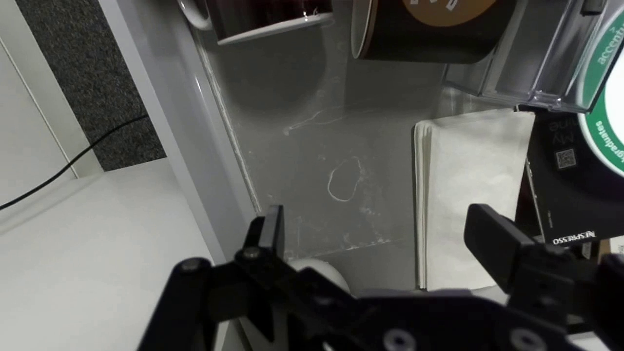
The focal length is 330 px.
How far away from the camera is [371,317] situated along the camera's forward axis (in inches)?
3.04

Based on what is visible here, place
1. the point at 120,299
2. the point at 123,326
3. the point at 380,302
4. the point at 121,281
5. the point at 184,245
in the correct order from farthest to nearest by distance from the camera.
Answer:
the point at 184,245
the point at 121,281
the point at 120,299
the point at 123,326
the point at 380,302

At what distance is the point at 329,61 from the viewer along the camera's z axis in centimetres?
29.9

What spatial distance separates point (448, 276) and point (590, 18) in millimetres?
264

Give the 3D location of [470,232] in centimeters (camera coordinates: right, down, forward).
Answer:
(7.6, 2.7, 15.5)

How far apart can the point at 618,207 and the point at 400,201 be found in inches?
7.82

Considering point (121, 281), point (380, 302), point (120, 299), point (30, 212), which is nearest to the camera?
point (380, 302)

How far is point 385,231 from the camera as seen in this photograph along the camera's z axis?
0.367m

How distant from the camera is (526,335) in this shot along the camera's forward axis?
0.070 metres

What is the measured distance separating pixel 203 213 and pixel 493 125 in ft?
0.872

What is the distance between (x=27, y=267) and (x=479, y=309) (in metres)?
0.642

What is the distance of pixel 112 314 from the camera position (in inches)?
14.01

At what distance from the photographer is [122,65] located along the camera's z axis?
0.964 metres

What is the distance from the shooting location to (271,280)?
3.90 inches

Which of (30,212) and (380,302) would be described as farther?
(30,212)

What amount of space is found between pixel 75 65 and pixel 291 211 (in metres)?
0.956

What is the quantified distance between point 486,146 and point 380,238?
5.66 inches

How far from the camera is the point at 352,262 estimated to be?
0.384 metres

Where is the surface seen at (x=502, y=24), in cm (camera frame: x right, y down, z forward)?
(12.3, -9.5, 21.0)

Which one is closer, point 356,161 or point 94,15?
point 356,161

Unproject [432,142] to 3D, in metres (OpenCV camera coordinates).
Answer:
(0.113, -0.030, 0.302)

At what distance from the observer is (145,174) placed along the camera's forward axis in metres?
0.819

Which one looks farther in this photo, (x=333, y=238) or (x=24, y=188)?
(x=24, y=188)
